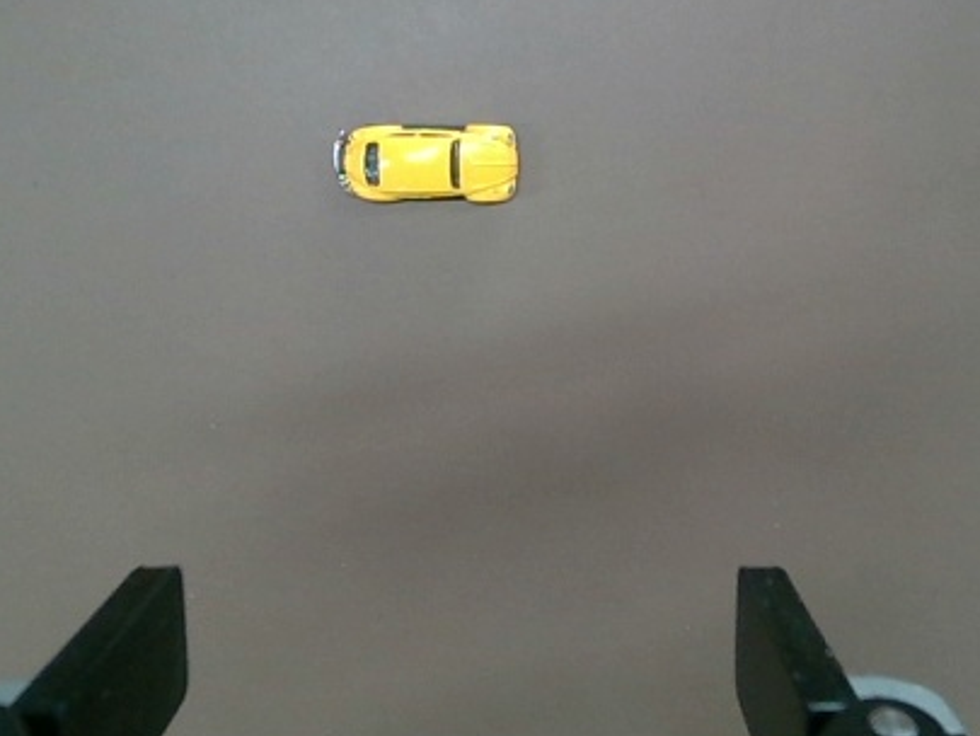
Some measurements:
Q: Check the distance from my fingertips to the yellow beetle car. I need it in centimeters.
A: 42.3 cm
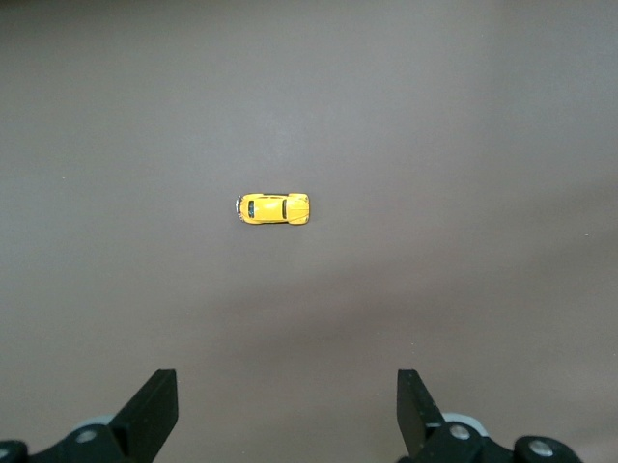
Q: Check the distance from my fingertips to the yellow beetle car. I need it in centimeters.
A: 42.3 cm
